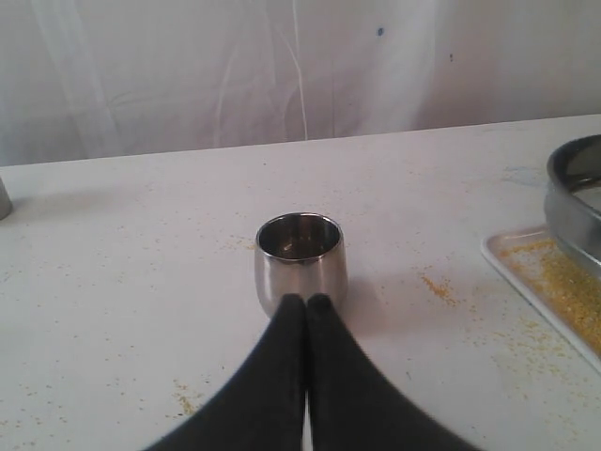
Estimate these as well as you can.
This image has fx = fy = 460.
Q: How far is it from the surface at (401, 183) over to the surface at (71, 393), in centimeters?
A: About 41 centimeters apart.
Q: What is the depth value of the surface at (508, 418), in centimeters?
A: Roughly 29 centimeters.
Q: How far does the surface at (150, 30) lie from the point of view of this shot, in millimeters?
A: The camera is 701 millimeters from the surface at (150, 30).
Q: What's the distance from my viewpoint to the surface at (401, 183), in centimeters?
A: I'd say 58 centimeters.
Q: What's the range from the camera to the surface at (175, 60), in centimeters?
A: Looks like 72 centimeters.
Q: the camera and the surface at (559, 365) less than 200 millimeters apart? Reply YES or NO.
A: NO.
